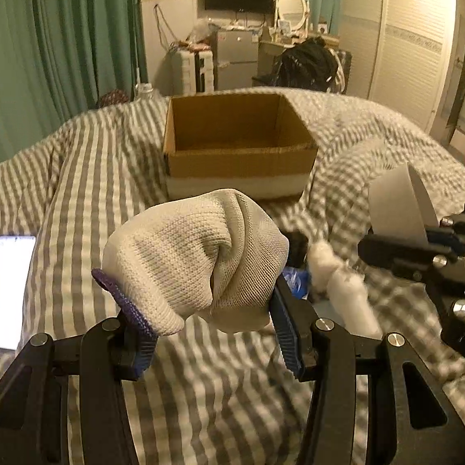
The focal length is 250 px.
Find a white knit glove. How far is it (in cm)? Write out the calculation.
Pixel: (211, 255)
Edge pixels: (187, 198), (192, 314)
Span in the image = √((192 - 187)² + (314 - 198)²) = 116 px
True span ≈ 4.6 cm
Distance from the camera = focal length × true span / span in the image = 250 × 4.6 / 116 = 9.9 cm
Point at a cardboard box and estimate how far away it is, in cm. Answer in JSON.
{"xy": [247, 155], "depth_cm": 32.0}
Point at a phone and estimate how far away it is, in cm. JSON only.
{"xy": [13, 251], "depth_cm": 25.8}
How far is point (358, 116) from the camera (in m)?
0.52
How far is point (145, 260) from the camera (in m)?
0.09
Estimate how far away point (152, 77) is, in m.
2.07
